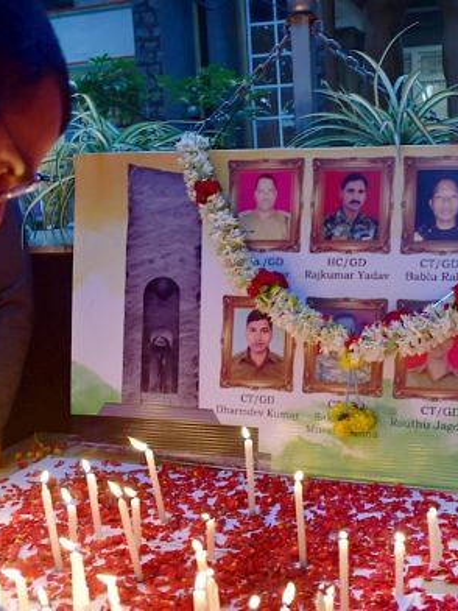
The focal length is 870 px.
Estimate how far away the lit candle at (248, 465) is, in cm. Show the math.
Edge pixels: (246, 426), (254, 514)
Real size ≈ 23.0 cm
Apparent size = sqrt((254 - 246)^2 + (514 - 426)^2) = 88 px
Distance from the camera = focal length * real size / apparent size = 870 * 23.0 / 88 = 227.4 cm
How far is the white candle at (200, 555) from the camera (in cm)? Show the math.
Edge pixels: (196, 538), (203, 571)
Real size ≈ 6.4 cm
Apparent size = sqrt((203 - 196)^2 + (571 - 538)^2) = 34 px
Distance from the camera = focal length * real size / apparent size = 870 * 6.4 / 34 = 163.8 cm
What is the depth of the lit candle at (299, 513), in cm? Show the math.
Edge pixels: (297, 471), (302, 567)
Real size ≈ 21.6 cm
Apparent size = sqrt((302 - 297)^2 + (567 - 471)^2) = 96 px
Distance from the camera = focal length * real size / apparent size = 870 * 21.6 / 96 = 195.8 cm
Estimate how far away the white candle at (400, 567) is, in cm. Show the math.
Edge pixels: (399, 531), (399, 596)
Real size ≈ 12.8 cm
Apparent size = 596 - 531 = 65 px
Distance from the camera = focal length * real size / apparent size = 870 * 12.8 / 65 = 171.3 cm
